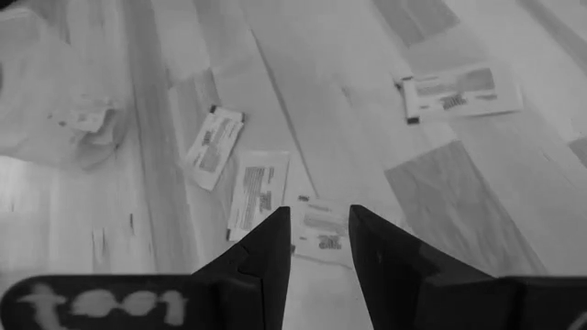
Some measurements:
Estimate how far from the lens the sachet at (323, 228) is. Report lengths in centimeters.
around 17.7 centimetres

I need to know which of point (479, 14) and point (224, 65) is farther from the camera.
point (224, 65)

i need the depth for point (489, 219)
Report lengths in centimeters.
around 15.4 centimetres

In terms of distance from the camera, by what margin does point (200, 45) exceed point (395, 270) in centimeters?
around 19.8 centimetres

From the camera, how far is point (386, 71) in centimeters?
around 20.2 centimetres

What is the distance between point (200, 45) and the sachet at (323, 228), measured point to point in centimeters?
around 19.9 centimetres

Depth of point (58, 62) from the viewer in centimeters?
around 19.3 centimetres

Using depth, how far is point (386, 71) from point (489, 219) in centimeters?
around 11.2 centimetres

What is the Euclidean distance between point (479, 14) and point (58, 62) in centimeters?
around 28.1 centimetres

